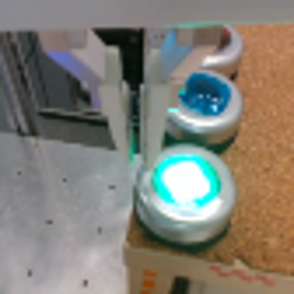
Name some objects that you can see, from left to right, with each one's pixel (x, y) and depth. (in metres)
1. round silver push light: [187, 197]; 0.234 m
2. round silver push light: [208, 106]; 0.280 m
3. round silver push light: [225, 61]; 0.322 m

